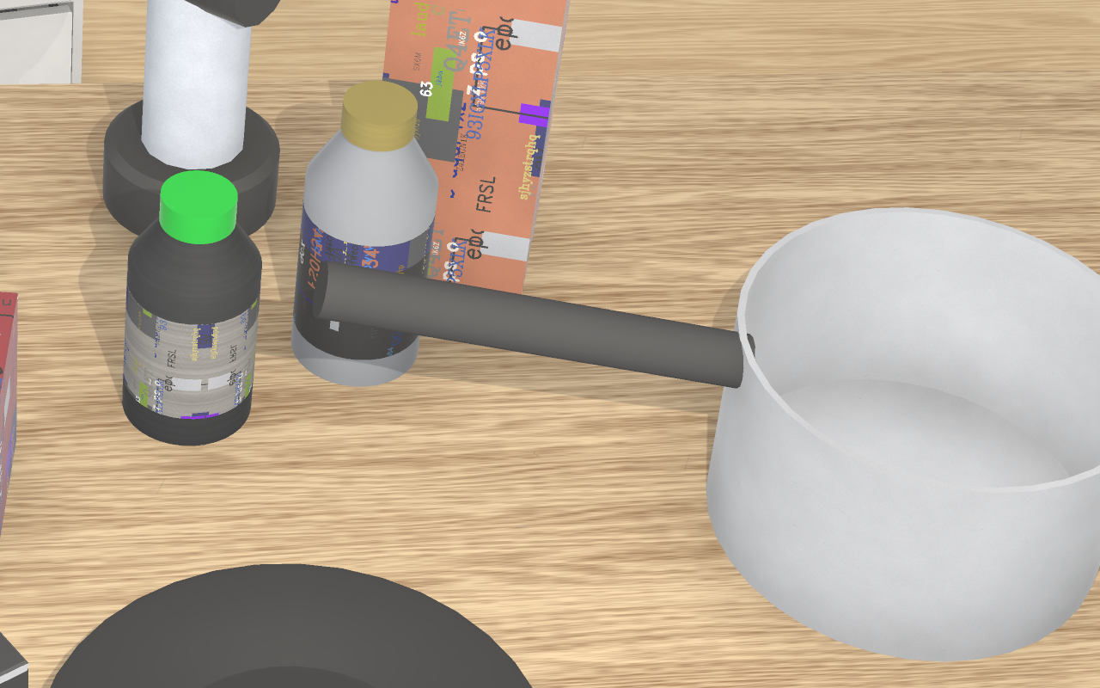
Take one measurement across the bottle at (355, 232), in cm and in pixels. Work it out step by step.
Actual size ≈ 5.4 cm
Edges: (301, 227), (432, 240)
Apparent size = √((432 − 301)² + (240 − 227)²) = 132 px
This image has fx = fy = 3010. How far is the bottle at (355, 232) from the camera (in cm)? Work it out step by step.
Depth = focal length × actual size / apparent size = 3010 × 5.4 / 132 = 123.1 cm
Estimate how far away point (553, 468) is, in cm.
124.5
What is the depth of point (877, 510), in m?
1.140
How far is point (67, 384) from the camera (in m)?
1.247
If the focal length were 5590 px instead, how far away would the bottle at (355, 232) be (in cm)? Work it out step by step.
Depth = focal length × actual size / apparent size = 5590 × 5.4 / 132 = 228.7 cm
